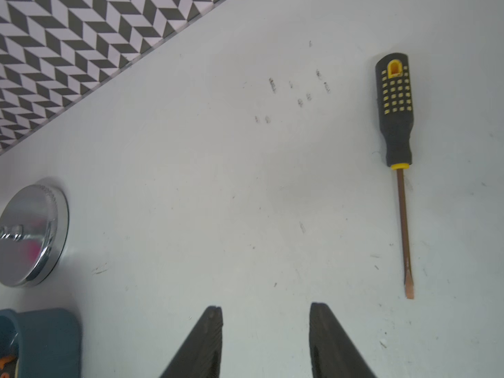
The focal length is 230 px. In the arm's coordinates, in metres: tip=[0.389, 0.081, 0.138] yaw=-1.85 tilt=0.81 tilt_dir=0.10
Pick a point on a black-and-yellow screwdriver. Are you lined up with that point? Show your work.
Black-and-yellow screwdriver: pixel (393, 68)
Spot straight below the gripper: (306, 279)
Offset right in the picture ≈ 0.087 m
Offset up in the picture ≈ 0.166 m
Picture right, in the arm's axes = (cos(yaw), sin(yaw)) = (cos(-1.85), sin(-1.85)) = (-0.276, -0.961)
Picture up, in the arm's axes = (-sin(yaw), cos(yaw)) = (0.961, -0.276)
Move = offset right × picture right + offset up × picture up = 0.087 × (-0.276, -0.961) + 0.166 × (0.961, -0.276) = (0.136, -0.129) m
New position = tip + move = (0.389, 0.081) + (0.136, -0.129) = (0.525, -0.048) m
Distance to move = √(0.136² + (-0.129)²) = 0.187 m
Lined up (within 0.02 m)? 0.187 ≥ 0.02, so no
